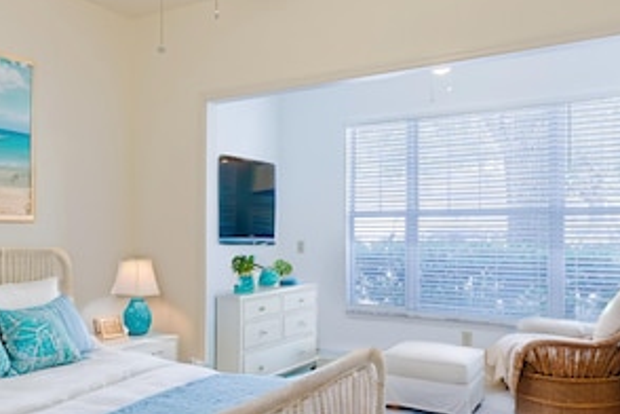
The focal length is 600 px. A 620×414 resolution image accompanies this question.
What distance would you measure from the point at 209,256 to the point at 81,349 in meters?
1.50

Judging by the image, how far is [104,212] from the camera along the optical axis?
426 centimetres

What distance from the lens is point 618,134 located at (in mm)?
5274

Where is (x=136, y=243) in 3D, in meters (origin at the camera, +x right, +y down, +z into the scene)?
(-1.38, 0.29, 4.54)

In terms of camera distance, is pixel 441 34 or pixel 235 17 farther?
pixel 235 17

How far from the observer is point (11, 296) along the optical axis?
121 inches

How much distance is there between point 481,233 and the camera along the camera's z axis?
226 inches

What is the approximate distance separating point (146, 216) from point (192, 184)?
1.65 ft

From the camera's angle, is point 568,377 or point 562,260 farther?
point 562,260

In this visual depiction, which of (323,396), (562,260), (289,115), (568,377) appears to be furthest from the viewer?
(289,115)

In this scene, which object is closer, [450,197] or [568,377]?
[568,377]

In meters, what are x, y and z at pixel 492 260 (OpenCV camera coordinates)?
(1.59, 0.49, 5.67)

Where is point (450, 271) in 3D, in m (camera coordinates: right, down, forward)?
(1.26, 0.61, 5.85)

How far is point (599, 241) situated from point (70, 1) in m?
4.53

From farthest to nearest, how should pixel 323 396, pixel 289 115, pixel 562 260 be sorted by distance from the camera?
pixel 289 115 → pixel 562 260 → pixel 323 396

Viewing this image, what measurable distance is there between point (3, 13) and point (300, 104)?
338cm

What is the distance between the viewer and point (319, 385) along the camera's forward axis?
226 cm

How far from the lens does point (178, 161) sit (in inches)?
173

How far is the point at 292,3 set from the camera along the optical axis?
3.97 m

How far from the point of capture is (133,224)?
454cm

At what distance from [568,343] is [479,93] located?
2.50 m

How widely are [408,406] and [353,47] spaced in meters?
2.54

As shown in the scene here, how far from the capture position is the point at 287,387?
6.81ft
